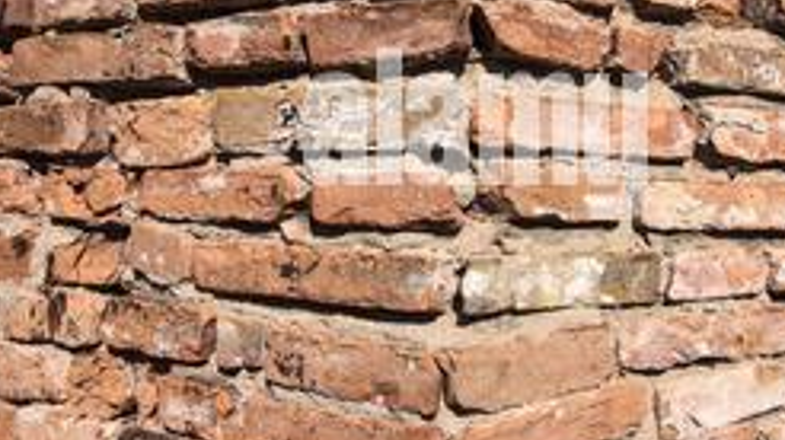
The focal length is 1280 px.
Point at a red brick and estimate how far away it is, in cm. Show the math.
Location: (327, 275)
Endpoints: (196, 263), (454, 285)
Span in the image = √((454 - 196)² + (285 - 263)²) = 259 px
Physical span ≈ 23.0 cm
Distance from the camera = focal length · physical span / span in the image = 1280 · 23.0 / 259 = 113.7 cm
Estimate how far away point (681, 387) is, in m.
1.23
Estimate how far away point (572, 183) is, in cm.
115.3
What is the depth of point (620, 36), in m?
1.20
